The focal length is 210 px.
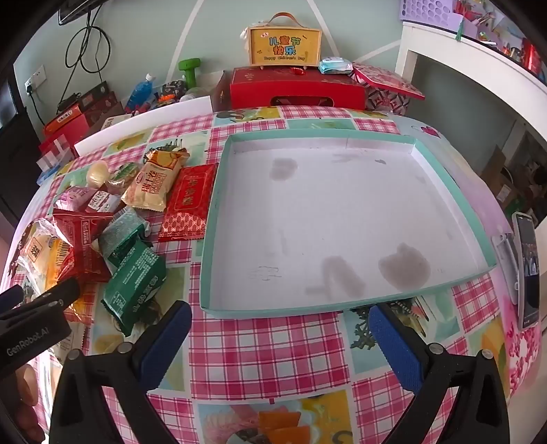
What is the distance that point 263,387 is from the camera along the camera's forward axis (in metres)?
0.120

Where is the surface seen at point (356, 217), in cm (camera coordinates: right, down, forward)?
(8.5, -0.6, 20.7)

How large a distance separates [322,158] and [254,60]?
44.3cm

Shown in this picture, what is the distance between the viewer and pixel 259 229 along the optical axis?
204mm

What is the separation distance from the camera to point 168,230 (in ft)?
0.665

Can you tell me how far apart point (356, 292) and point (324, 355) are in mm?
58

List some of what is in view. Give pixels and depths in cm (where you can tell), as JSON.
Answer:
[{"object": "teal-rimmed box", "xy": [451, 183], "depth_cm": 20.8}, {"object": "phone", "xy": [526, 270]}]

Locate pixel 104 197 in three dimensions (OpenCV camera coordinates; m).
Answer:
(-0.224, -0.039, 0.218)

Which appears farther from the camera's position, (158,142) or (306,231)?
(158,142)

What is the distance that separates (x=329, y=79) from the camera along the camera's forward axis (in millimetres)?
436

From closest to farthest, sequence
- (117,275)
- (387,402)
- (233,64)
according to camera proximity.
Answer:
(387,402), (117,275), (233,64)

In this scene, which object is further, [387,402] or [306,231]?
[306,231]

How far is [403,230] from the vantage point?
193 mm

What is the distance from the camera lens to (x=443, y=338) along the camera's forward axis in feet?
0.405

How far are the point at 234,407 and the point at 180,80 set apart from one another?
0.770m

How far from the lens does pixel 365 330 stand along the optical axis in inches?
5.68

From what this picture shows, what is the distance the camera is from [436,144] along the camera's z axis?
0.317m

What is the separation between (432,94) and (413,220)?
86.3 cm
